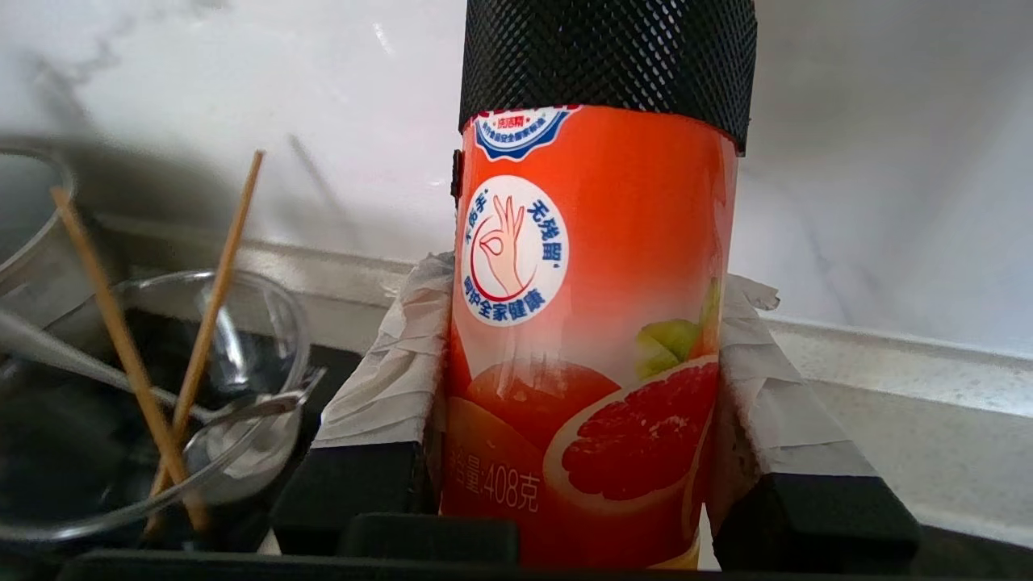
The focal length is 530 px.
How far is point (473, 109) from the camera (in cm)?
9.8
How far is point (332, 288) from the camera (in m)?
0.46
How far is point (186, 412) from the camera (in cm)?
33.1
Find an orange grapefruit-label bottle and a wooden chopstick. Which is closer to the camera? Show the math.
Orange grapefruit-label bottle: pixel (593, 231), depth: about 8.8 cm
Wooden chopstick: pixel (113, 315), depth: about 33.3 cm
Depths: 8.8 < 33.3
Closer to the camera: orange grapefruit-label bottle
